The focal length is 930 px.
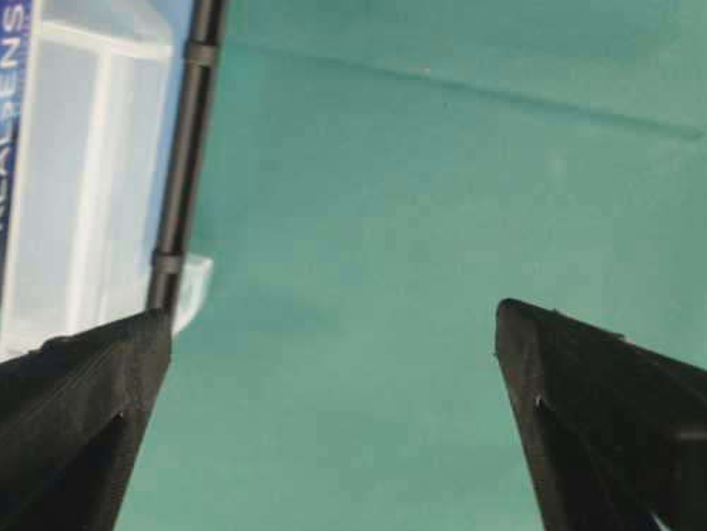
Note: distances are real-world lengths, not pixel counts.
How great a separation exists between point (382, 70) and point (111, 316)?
0.172m

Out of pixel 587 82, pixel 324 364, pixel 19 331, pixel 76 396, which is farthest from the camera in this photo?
pixel 324 364

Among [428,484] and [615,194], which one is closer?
[615,194]

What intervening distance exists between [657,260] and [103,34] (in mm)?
237

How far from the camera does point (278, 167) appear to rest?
0.361 meters

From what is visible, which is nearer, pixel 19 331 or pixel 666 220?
pixel 19 331

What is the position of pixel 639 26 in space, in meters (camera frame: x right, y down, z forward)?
(0.100, -0.084, 0.330)

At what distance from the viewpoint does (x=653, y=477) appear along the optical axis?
0.098 meters

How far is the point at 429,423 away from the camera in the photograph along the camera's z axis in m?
0.381

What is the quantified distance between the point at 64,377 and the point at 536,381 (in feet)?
0.226

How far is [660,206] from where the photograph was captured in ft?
1.135

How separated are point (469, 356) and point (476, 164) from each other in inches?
3.02

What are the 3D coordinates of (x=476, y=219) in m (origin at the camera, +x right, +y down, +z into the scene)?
(0.047, -0.018, 0.356)

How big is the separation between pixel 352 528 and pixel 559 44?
0.216 metres

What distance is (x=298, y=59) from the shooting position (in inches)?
13.73

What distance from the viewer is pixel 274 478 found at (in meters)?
0.398

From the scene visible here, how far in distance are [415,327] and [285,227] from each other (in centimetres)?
6.5

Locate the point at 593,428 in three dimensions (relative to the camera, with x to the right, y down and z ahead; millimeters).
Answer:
(30, 20, 116)

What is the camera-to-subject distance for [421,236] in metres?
0.361

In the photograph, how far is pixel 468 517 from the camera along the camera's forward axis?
0.391 metres

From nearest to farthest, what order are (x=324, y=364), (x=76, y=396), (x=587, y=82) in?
(x=76, y=396)
(x=587, y=82)
(x=324, y=364)

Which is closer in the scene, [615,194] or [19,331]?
[19,331]

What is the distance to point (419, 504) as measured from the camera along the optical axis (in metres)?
0.392
